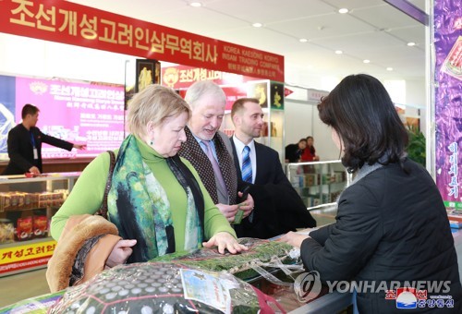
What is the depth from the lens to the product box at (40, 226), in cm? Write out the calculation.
Opposite edges: (40, 215), (40, 237)
True size parallel to the image plane ≈ 26.4 cm
Size in the image = 237 - 215 = 22 px
Focal length ≈ 450 px
Depth = focal length × true size / size in the image = 450 × 26.4 / 22 = 540.0 cm
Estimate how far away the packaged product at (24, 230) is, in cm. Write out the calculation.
Opposite edges: (24, 217), (24, 240)
True size parallel to the image plane ≈ 26.9 cm
Size in the image = 240 - 217 = 23 px
Depth = focal length × true size / size in the image = 450 × 26.9 / 23 = 526.3 cm
